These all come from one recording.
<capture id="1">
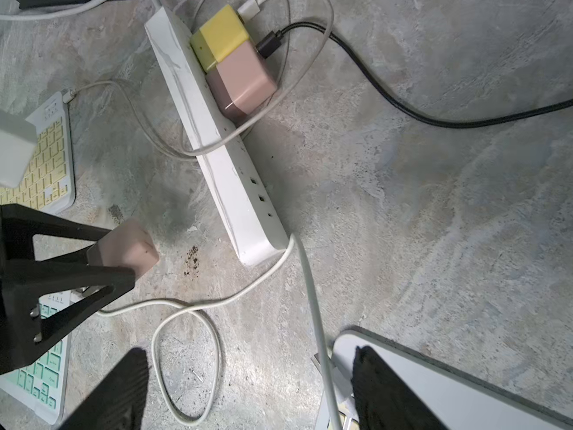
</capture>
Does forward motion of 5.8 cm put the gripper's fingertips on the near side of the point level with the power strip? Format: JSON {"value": true}
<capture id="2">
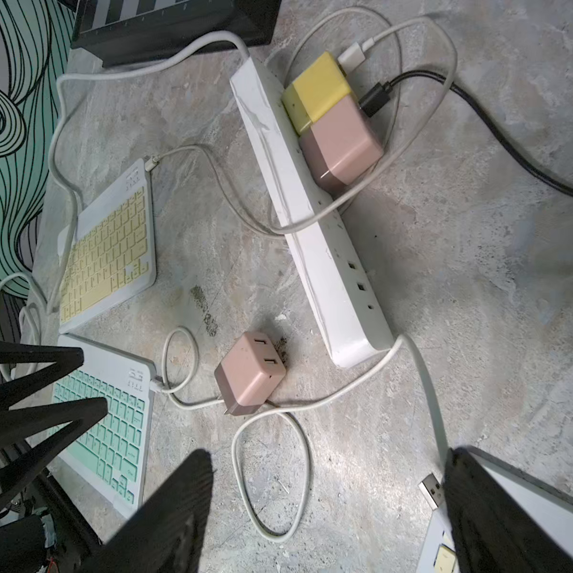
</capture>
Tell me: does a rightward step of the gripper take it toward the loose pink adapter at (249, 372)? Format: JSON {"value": false}
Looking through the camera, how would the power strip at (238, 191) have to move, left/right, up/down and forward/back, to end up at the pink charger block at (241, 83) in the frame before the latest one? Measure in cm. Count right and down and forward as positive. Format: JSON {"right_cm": 0.2, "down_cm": -7.8, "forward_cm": 3.0}
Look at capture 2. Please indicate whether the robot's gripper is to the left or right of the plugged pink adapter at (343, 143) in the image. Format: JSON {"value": "left"}
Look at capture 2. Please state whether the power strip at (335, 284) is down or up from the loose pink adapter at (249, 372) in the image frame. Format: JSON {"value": "up"}
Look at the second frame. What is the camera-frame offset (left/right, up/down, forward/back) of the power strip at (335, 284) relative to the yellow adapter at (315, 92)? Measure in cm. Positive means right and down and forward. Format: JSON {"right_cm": 1.1, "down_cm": 12.3, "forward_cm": -4.2}
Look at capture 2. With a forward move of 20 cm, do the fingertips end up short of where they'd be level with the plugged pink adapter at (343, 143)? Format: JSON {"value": false}
